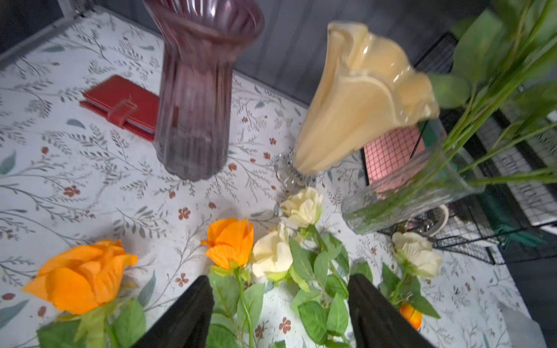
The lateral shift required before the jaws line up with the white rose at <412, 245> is 246 mm right.
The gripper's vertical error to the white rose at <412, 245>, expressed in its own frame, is 182 mm down.
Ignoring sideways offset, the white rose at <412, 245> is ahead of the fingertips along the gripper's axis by 200 mm.
